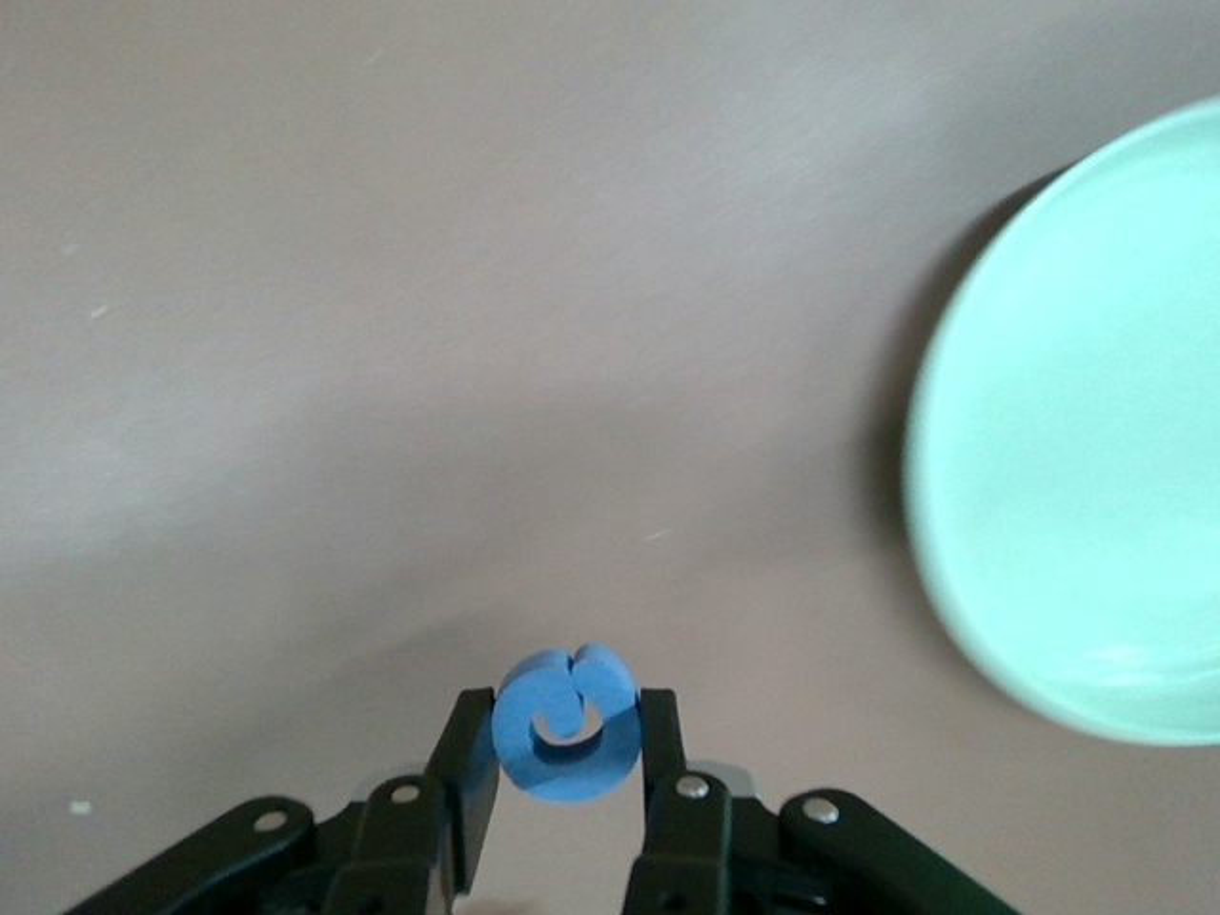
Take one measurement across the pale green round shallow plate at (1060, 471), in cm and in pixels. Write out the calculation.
Real span ≈ 16.8 cm
Edges: (1061, 178), (1061, 721)
Span in the image = 721 − 178 = 543 px
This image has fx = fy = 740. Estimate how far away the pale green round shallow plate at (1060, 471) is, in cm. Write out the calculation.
Distance from the camera = focal length × real span ÷ span in the image = 740 × 16.8 ÷ 543 = 22.9 cm
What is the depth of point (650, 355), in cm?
24.0
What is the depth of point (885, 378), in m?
0.242
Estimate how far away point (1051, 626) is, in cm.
25.1
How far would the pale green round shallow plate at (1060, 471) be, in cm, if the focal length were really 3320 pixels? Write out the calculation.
Distance from the camera = focal length × real span ÷ span in the image = 3320 × 16.8 ÷ 543 = 102.7 cm
